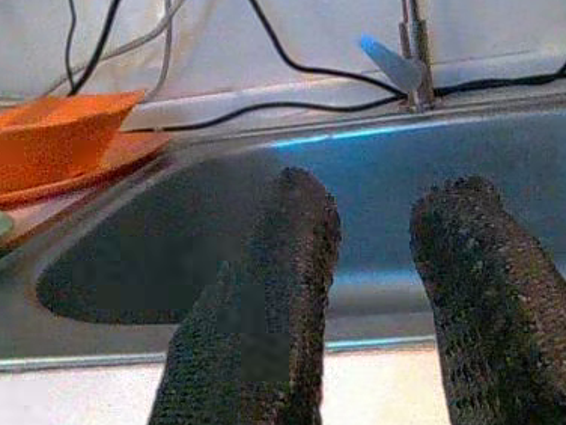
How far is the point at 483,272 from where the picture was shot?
7.5 cm

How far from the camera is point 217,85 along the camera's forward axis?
66.7cm

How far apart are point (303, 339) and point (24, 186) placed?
0.49m

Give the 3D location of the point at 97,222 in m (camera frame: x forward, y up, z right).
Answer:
(0.436, -0.006, -0.129)

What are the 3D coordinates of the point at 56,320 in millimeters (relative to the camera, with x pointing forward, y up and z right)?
(270, -45, -96)

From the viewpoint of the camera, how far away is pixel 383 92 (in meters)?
0.61

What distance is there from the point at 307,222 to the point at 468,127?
0.49m

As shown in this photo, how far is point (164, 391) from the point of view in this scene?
6.6 centimetres

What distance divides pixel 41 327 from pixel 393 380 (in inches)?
6.26

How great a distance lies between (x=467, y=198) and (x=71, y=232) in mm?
360

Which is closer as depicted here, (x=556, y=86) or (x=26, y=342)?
(x=26, y=342)

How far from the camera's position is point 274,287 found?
70 millimetres

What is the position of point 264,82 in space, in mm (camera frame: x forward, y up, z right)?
(655, 144, -20)

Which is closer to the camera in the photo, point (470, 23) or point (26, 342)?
point (26, 342)

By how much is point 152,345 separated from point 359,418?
3.52 inches

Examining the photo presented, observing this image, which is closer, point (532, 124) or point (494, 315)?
point (494, 315)

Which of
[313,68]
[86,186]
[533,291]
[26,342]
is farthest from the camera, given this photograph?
[313,68]

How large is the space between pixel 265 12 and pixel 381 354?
0.51 metres

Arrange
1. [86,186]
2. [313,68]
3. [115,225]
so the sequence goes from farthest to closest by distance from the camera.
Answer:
[313,68], [86,186], [115,225]

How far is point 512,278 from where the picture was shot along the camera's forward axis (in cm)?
7.0

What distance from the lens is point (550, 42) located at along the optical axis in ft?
1.90

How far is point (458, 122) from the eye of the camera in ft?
1.76

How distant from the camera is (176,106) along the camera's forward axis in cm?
67.4
